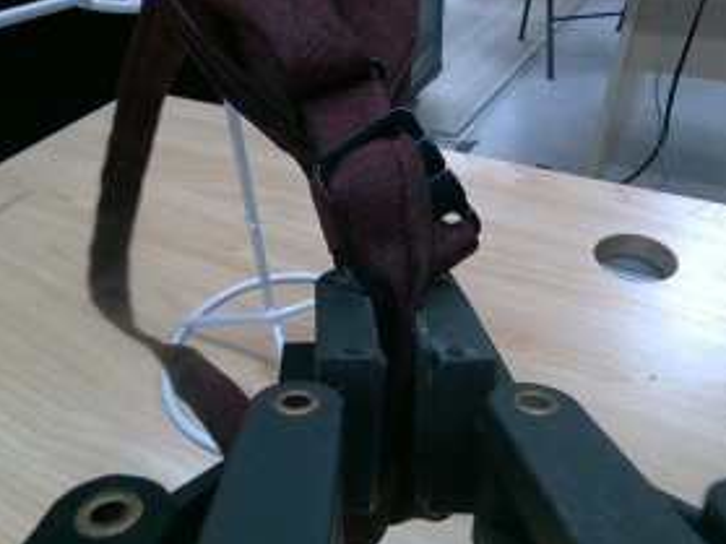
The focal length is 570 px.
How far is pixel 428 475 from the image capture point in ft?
0.265

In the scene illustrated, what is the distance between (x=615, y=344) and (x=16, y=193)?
19.14 inches

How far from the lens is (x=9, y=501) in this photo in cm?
26.3

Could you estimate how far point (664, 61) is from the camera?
4.530 feet

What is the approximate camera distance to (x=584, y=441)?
0.065 metres

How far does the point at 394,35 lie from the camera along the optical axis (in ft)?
0.359

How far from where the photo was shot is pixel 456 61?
2.480 metres

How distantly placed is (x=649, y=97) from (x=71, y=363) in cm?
178.4

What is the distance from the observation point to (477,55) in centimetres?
250.6

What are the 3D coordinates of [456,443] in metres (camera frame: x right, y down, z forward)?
(0.013, 0.024, 0.079)

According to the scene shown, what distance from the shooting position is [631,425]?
0.910ft

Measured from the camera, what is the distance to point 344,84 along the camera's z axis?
0.093 metres

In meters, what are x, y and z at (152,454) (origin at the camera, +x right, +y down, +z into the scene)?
(-0.107, 0.092, 0.279)

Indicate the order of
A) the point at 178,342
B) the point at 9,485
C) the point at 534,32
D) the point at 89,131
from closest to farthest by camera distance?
the point at 9,485, the point at 178,342, the point at 89,131, the point at 534,32

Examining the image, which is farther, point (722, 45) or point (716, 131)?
point (716, 131)

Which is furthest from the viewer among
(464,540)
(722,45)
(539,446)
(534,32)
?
(534,32)

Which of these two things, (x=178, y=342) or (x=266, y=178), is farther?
(x=266, y=178)

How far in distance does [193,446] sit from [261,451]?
9.53 inches

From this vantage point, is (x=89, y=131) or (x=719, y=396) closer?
(x=719, y=396)

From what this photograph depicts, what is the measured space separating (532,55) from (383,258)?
2630 mm

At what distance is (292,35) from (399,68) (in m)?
0.026

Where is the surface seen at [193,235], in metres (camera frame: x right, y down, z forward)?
(-0.126, -0.027, 0.415)

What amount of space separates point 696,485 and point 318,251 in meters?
0.250
